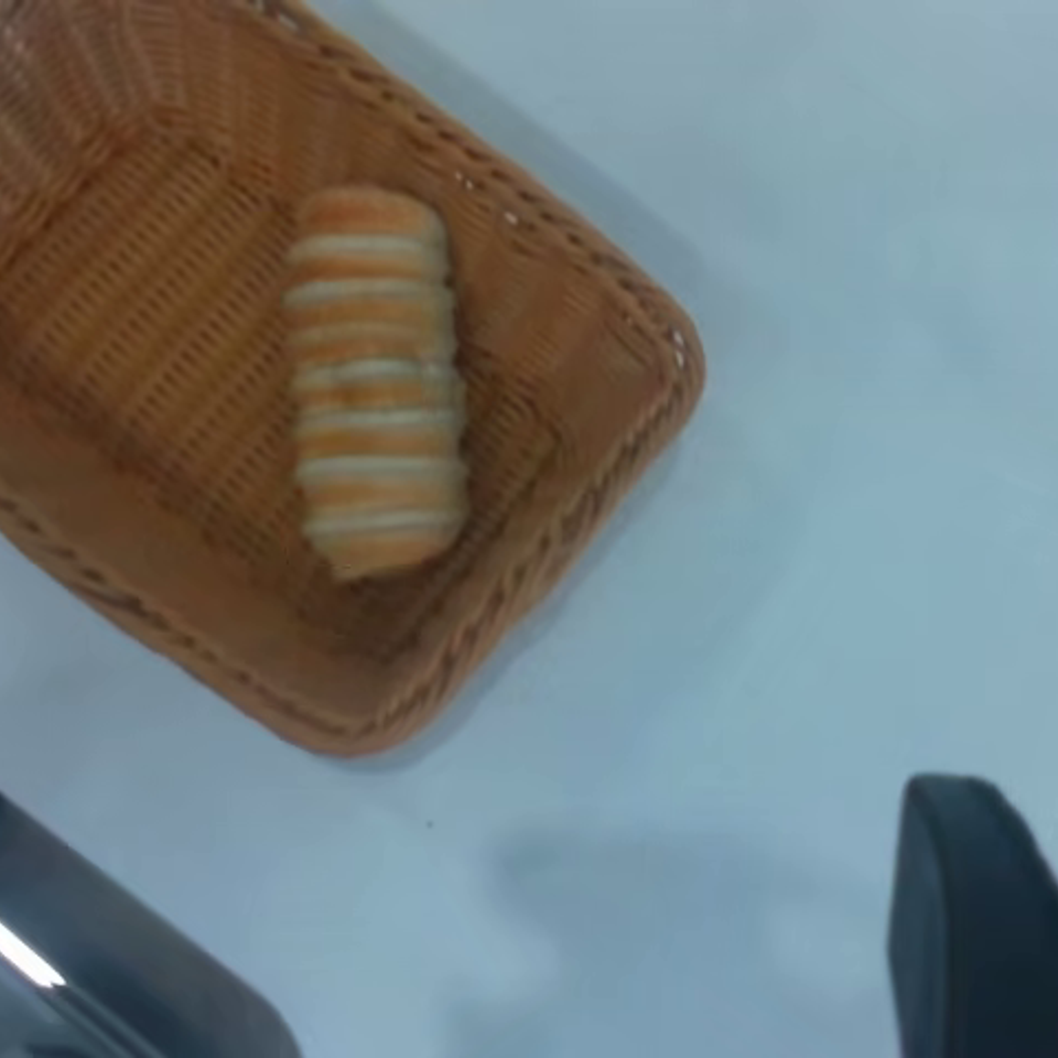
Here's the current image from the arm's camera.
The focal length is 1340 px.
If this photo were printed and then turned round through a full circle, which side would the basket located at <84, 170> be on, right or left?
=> left
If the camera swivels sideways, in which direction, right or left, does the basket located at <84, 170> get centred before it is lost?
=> left
